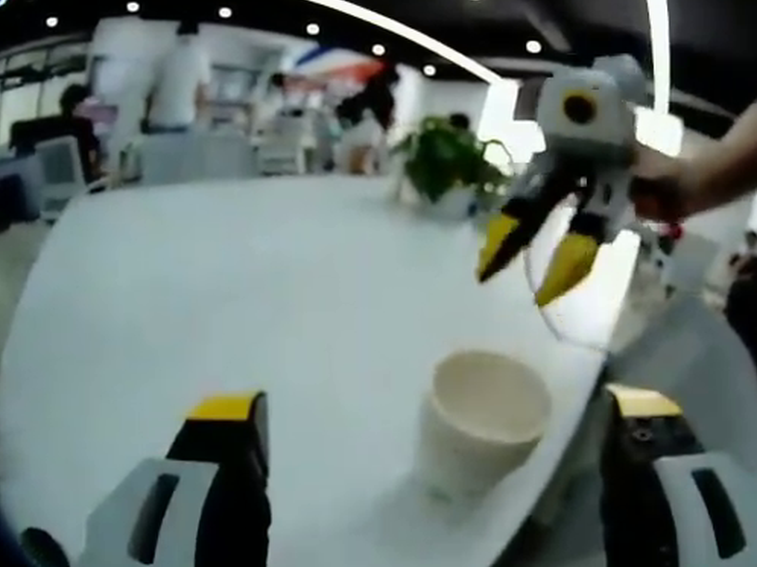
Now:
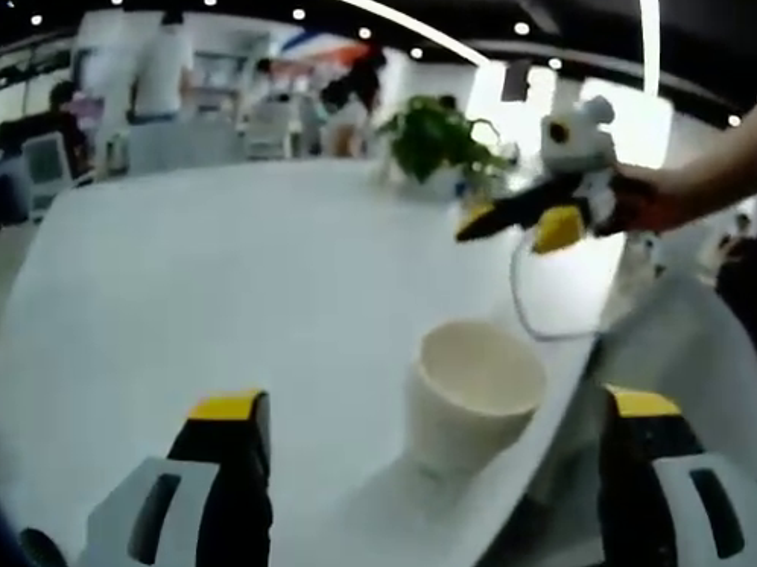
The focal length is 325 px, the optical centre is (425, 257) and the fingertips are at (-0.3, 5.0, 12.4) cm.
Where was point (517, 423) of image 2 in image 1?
[523, 449]
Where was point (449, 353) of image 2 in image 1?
[460, 383]
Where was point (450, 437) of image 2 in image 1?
[459, 462]
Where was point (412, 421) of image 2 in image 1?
[423, 447]
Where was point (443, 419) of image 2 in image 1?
[453, 445]
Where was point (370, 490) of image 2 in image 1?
[378, 507]
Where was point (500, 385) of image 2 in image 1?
[508, 413]
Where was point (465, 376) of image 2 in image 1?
[476, 405]
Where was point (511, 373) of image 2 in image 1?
[519, 401]
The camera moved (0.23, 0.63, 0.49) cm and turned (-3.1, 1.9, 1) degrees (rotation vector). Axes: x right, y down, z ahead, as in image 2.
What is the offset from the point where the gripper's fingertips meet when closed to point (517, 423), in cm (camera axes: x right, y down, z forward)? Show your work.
Same point in image 1: (523, 449)
Lens distortion: too large to triangulate
Depth by eye ~ 13.9 cm
Right of the camera ~ 4.5 cm
Down from the camera ~ 8.1 cm
Offset = (right, down, depth) - fingertips = (4.5, 8.1, 13.9) - (-0.3, 5.0, 12.4) = (4.8, 3.1, 1.5) cm
Would closing now pinch that exact spot? no
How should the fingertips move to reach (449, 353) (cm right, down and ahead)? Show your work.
Same point in image 1: (460, 383)
Lens distortion: small
Without the rotation = (460, 383) rotated by (3.1, -1.9, -1) degrees = (451, 362)
Parallax in y = 362 - 353 = 9 px, too small to triangulate
Depth by eye ~ 17.8 cm
Right of the camera ~ 1.4 cm
Down from the camera ~ 5.4 cm
Offset = (right, down, depth) - fingertips = (1.4, 5.4, 17.8) - (-0.3, 5.0, 12.4) = (1.7, 0.4, 5.4) cm
Would closing now pinch that exact spot? no
